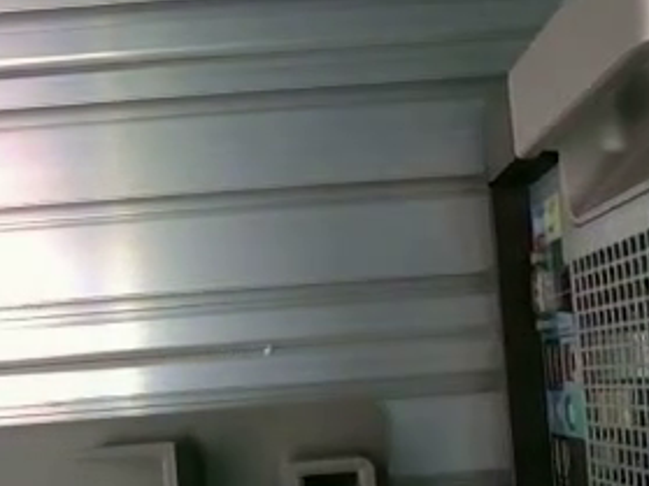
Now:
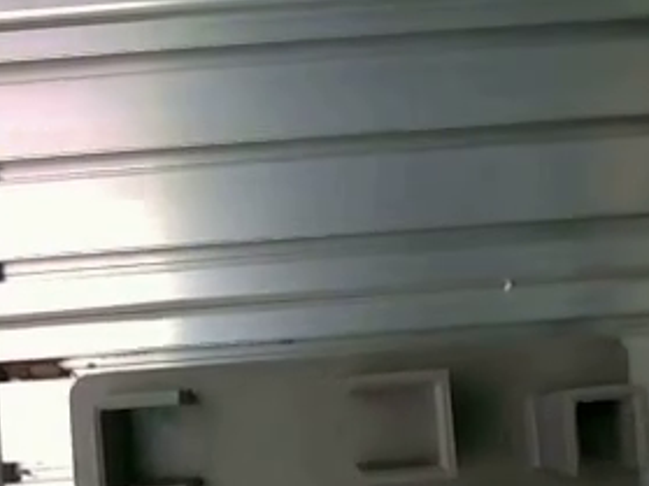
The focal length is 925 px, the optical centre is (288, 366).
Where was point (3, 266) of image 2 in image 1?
out of view
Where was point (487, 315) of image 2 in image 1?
[247, 379]
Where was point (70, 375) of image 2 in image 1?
out of view
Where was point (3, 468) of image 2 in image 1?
out of view
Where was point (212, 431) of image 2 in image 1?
out of view
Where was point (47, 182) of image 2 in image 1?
out of view
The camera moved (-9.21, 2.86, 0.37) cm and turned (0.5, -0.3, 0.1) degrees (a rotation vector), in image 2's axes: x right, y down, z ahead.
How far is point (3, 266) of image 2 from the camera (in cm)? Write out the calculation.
In image 1: out of view, so can't triangulate
Depth ≈ 36.5 cm
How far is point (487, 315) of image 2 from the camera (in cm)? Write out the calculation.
In image 1: (247, 379)
Lens distortion: small
Without the rotation = (247, 379) rotated by (-0.5, 0.3, -0.1) degrees = (252, 387)
Parallax in x = 252 - 487 = -235 px
Pixels from centre = 252 - 288 = -36 px
Depth = (focal length * move right - pixels from centre * move ahead) / parallax = (925 * (-9.21) - (-36) * 0.37) / (-235) = (-8519.25 - (-13.32)) / (-235) = -8505.93 / (-235) = 36.2 cm
